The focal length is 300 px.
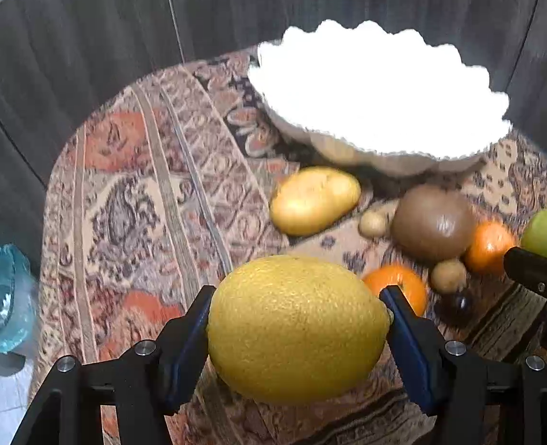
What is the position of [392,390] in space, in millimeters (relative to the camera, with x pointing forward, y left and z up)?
(158, -75, -111)

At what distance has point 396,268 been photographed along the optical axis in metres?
0.176

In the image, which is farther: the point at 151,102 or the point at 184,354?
the point at 151,102

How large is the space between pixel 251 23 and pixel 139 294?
1.726 ft

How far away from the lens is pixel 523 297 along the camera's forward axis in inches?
6.89

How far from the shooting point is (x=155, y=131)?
0.326 meters

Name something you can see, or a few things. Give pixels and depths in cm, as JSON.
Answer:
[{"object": "lemon", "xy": [296, 329], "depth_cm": 7.8}, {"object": "white bowl", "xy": [379, 104], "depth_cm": 32.0}]

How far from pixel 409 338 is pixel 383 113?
0.979 feet

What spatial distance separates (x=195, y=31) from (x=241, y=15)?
93mm

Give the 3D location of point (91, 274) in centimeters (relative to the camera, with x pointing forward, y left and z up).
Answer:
(22.3, 16.3, -4.6)

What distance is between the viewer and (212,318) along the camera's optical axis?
0.089m

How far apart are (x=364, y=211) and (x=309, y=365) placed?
18.6cm

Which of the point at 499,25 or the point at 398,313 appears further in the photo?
the point at 499,25

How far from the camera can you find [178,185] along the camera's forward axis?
0.899ft

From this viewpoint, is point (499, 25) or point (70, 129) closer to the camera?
point (499, 25)

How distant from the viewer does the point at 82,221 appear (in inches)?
10.08

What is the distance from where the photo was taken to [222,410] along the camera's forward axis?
16.2cm

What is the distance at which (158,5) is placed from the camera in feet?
1.239
